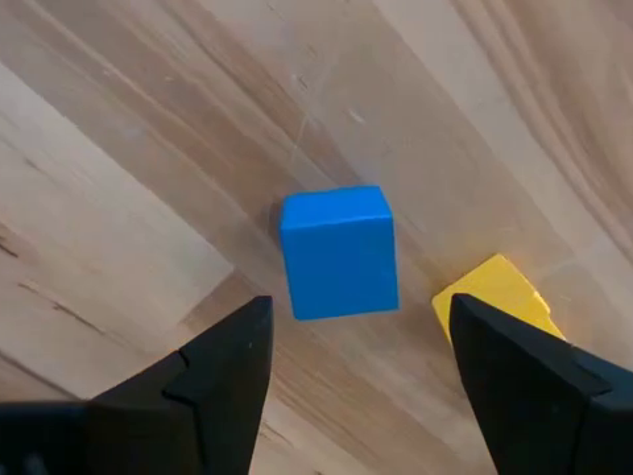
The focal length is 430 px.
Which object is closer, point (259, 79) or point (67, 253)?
point (259, 79)

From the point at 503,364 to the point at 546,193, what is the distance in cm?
8.6

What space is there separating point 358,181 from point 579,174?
7.4 centimetres

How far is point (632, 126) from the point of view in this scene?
0.437 ft

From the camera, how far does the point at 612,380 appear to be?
0.06 meters

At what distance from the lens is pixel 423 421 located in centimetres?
17.9

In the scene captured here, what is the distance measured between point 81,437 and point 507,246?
143 mm

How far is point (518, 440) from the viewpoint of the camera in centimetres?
7.5

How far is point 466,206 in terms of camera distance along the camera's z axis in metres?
0.14

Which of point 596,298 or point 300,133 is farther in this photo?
point 596,298

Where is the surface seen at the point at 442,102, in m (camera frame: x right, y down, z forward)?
(0.039, -0.042, 0.131)

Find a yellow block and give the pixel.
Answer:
[496,302]

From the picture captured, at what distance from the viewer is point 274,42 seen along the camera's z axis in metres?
0.12

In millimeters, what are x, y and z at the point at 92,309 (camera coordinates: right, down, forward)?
(-82, 26, 158)

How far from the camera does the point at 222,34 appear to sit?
0.12 metres

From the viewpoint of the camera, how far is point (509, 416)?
77mm

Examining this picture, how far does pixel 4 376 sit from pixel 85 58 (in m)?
0.13

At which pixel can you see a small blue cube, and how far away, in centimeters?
[339,251], 11.6 centimeters
